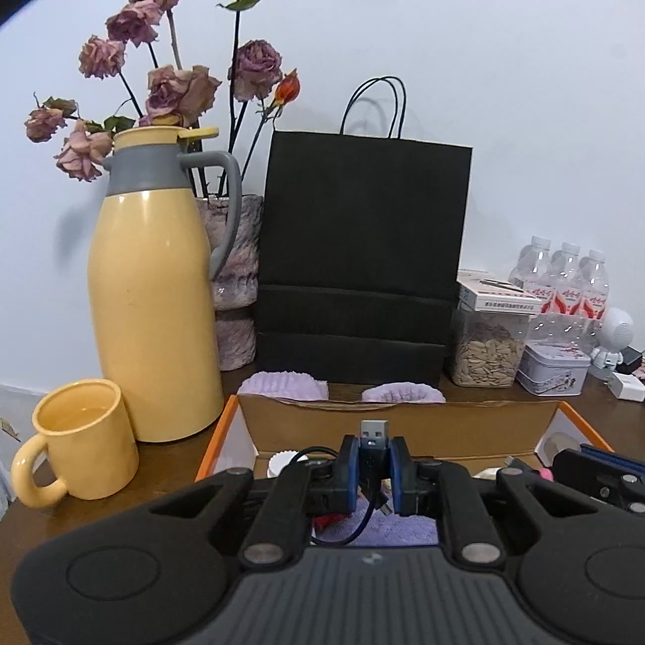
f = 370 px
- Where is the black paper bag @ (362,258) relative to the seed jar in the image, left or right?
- left
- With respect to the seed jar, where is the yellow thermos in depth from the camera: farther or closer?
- closer
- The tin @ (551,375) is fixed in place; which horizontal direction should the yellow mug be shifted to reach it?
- right
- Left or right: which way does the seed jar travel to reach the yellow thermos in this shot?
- left
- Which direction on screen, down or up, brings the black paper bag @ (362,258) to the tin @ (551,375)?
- down
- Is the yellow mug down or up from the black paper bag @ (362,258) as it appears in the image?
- down
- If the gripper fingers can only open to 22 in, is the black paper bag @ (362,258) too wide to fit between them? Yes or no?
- no
